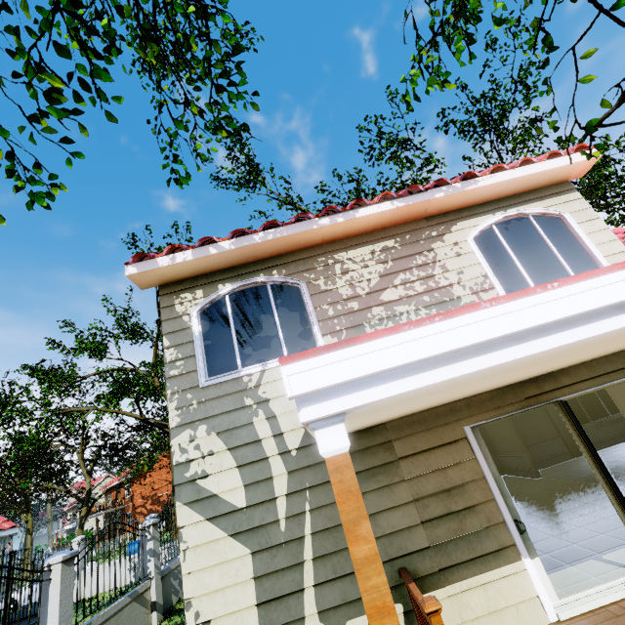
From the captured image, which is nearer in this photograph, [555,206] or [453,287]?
[453,287]

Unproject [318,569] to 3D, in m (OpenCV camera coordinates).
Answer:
(0.08, 3.11, 3.78)

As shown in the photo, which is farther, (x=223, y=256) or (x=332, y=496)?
(x=223, y=256)

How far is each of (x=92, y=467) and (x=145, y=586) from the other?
2721 cm

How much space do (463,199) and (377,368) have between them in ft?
17.6

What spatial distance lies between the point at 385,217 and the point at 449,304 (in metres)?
1.87

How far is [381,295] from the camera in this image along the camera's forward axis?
525 cm

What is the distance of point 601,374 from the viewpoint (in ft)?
14.9

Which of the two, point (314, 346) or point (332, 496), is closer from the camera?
point (332, 496)

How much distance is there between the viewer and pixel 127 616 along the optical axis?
23.6ft

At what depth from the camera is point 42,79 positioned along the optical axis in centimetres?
287

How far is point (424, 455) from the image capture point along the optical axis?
4238mm

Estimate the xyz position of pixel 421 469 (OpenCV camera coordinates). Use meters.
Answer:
(1.45, 2.09, 4.16)

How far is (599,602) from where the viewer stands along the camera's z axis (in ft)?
11.5

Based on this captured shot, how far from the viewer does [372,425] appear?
4.21m

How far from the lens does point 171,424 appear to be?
4539mm

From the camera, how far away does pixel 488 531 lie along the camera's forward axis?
12.7 ft

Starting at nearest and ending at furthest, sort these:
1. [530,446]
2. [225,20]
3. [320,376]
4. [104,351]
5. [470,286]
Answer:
[320,376]
[225,20]
[470,286]
[530,446]
[104,351]

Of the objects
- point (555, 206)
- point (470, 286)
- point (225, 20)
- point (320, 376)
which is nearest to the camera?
point (320, 376)

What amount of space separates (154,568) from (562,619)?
9.28 m

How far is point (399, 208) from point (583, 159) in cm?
352

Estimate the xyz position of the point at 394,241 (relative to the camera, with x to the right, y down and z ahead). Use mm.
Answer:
(1482, -1287, 5680)

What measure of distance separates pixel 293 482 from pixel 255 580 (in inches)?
44.4
